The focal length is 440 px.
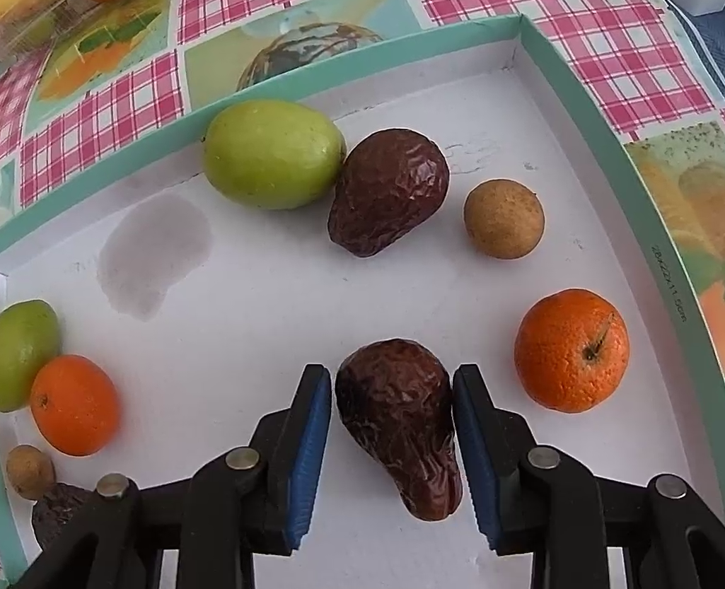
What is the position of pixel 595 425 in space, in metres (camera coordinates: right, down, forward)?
(0.077, 0.045, 0.126)

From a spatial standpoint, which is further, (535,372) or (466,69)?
(466,69)

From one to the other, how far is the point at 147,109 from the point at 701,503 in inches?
9.82

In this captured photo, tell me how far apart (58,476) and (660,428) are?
0.816ft

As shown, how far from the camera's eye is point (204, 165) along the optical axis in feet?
0.462

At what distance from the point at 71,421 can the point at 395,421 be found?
0.114 meters

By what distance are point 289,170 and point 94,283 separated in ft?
0.359

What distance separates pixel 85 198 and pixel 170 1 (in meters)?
0.142

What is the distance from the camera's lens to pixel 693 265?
0.133 meters

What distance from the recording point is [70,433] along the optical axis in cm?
12.5

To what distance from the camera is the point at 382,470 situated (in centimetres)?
13.5

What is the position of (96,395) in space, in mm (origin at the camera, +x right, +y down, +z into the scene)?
(-97, 38, 133)

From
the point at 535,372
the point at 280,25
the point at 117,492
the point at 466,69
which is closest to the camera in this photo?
the point at 117,492

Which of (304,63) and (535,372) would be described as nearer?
(535,372)

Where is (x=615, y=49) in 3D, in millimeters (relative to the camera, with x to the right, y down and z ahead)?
(118, -115, 155)

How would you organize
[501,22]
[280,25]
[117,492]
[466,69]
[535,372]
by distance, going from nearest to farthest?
1. [117,492]
2. [535,372]
3. [501,22]
4. [466,69]
5. [280,25]

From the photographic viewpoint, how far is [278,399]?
0.145 m

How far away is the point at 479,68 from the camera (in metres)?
0.156

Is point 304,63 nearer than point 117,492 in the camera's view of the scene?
No

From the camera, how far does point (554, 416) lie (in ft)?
0.425

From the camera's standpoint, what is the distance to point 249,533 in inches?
2.66

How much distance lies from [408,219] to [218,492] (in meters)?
0.093

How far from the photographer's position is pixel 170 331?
0.157 metres
